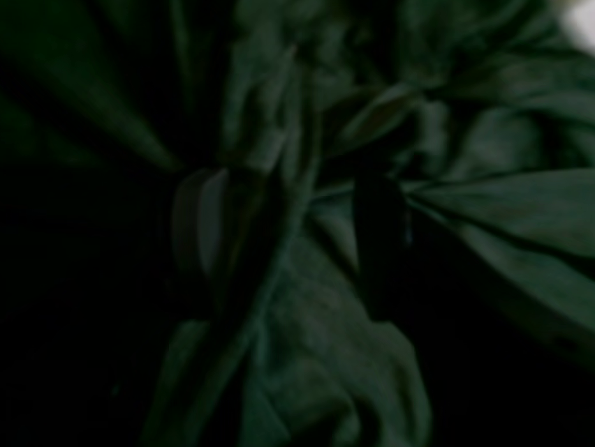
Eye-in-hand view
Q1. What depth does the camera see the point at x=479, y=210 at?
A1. 14.8 centimetres.

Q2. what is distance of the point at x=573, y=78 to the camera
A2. 17.0 centimetres.

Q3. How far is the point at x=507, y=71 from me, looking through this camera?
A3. 16.1 centimetres.

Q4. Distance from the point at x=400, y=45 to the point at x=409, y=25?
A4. 1.1 centimetres.

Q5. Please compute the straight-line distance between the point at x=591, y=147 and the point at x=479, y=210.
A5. 7.5 centimetres.

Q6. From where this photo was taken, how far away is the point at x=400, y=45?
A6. 15.8 centimetres.

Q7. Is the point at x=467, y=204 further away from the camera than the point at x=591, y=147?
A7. No.

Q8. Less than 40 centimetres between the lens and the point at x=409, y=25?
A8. Yes.

